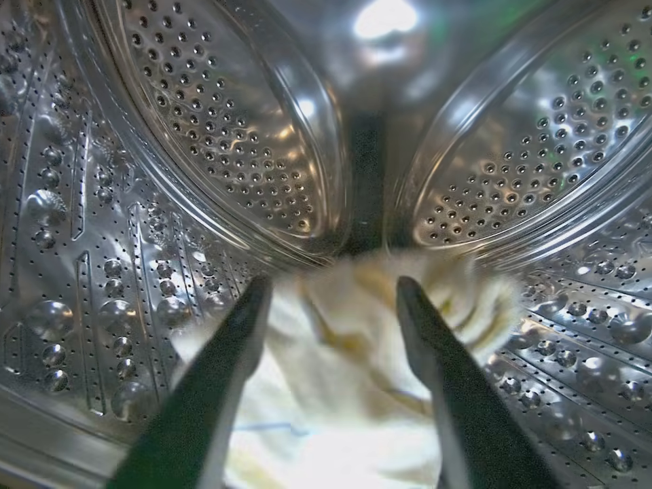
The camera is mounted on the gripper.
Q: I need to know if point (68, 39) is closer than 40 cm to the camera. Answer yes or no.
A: Yes
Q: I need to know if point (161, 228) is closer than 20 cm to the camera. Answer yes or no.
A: No
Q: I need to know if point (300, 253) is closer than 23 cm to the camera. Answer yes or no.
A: No
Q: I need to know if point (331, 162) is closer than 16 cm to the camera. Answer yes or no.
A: No
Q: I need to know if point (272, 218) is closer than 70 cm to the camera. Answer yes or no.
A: Yes
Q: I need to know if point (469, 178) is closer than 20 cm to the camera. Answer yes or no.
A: No
